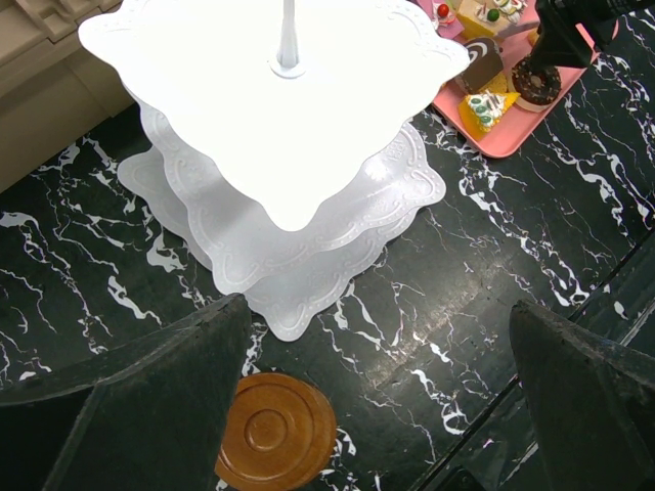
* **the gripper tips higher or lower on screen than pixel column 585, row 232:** lower
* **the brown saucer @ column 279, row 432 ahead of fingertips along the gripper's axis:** 5.3 cm
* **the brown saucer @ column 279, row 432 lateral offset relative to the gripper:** left by 9.8 cm
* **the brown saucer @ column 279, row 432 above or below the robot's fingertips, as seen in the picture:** below
